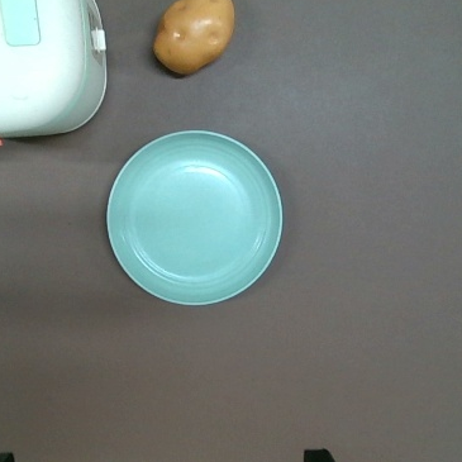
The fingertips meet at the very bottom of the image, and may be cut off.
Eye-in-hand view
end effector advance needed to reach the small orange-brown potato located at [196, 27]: 35 cm.
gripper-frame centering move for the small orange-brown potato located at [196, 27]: Right by 1 cm, up by 26 cm.
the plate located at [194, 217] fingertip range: 43 cm.
